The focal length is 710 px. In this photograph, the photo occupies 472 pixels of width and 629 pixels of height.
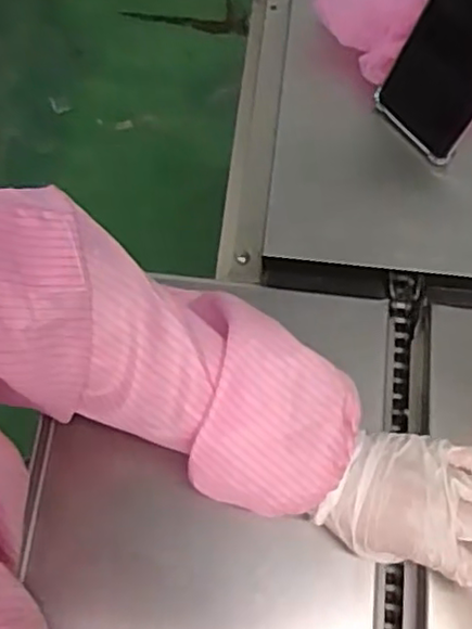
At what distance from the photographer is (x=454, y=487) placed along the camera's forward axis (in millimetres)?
415

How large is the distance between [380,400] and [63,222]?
281 millimetres

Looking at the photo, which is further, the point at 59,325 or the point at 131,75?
the point at 131,75

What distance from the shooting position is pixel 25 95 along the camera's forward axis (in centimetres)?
158.4

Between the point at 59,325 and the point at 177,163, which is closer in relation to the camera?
the point at 59,325

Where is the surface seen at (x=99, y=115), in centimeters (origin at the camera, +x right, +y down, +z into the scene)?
(-28.8, -42.2, 155.7)

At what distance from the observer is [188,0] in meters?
1.64

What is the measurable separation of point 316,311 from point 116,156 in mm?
1100

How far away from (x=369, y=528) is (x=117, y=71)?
1.40m

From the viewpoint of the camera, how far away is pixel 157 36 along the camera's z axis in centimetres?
163.9

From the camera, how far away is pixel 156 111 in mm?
1561

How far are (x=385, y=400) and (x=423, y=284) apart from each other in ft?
0.32

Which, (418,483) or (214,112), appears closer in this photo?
(418,483)

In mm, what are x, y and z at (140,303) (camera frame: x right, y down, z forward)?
(-53, -6, 408)

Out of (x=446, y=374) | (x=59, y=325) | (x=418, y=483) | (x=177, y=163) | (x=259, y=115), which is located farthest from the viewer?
(x=177, y=163)

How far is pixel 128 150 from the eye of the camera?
1.54 metres

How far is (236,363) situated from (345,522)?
11.7cm

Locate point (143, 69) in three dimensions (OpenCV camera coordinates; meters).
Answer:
(-0.200, -0.536, 1.603)

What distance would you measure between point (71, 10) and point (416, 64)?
1.32 metres

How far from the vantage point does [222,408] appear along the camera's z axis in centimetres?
40.9

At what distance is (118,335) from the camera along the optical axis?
1.333 feet

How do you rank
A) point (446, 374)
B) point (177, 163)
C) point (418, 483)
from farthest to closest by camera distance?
point (177, 163), point (446, 374), point (418, 483)

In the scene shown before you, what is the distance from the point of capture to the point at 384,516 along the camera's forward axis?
0.42 meters
